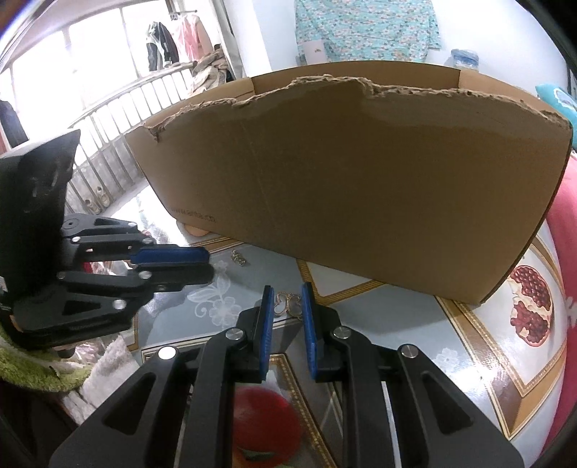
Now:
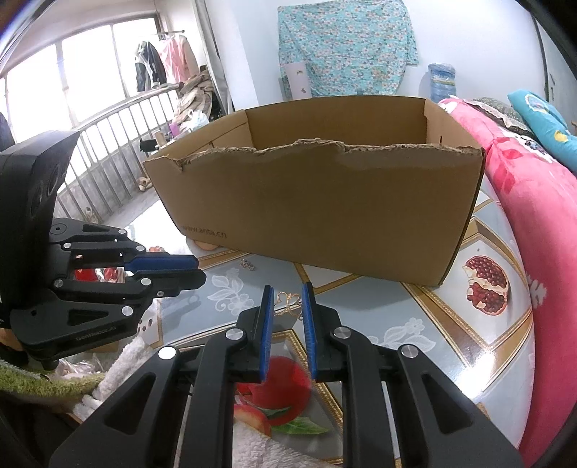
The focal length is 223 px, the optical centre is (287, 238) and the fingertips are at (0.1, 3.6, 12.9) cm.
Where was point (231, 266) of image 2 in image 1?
[219, 259]
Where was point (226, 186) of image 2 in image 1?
[209, 155]
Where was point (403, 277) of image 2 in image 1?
[440, 288]
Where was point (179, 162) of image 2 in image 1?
[154, 130]
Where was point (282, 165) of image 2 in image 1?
[278, 119]
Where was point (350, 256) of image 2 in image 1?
[372, 254]
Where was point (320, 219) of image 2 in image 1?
[337, 201]
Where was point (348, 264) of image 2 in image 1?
[369, 266]
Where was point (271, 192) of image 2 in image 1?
[267, 160]
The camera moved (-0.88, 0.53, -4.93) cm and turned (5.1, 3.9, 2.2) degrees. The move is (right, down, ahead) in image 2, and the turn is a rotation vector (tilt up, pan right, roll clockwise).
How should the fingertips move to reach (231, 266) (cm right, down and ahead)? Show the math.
Same point in image 1: (219, 259)
Lens distortion: small
With the camera's turn undone = (219, 259) rotated by (-5.1, -3.9, -2.2) degrees = (202, 283)
Disparity in x = 202 - 231 = -29 px
Pixels from centre = 202 - 287 = -85 px
Depth = (focal length * move right - pixels from centre * move ahead) / disparity = (223 * (-0.88) - (-85) * (-4.93)) / (-29) = (-196.24 - 419.05) / (-29) = -615.29 / (-29) = 21.2 cm
Right of the camera ≈ -5.5 cm
Down from the camera ≈ 2.8 cm
From the fingertips = (right, down, depth) - fingertips = (-5.5, 2.8, 21.2) - (0.1, 3.6, 12.9) = (-5.6, -0.8, 8.3) cm
Between the fingers? no
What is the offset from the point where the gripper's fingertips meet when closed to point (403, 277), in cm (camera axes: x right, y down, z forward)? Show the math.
Same point in image 1: (440, 288)
Lens distortion: too large to triangulate
Depth by eye ≈ 15.5 cm
Right of the camera ≈ 9.1 cm
Down from the camera ≈ 3.0 cm
From the fingertips = (right, down, depth) - fingertips = (9.1, 3.0, 15.5) - (0.1, 3.6, 12.9) = (9.0, -0.6, 2.6) cm
Between the fingers? no
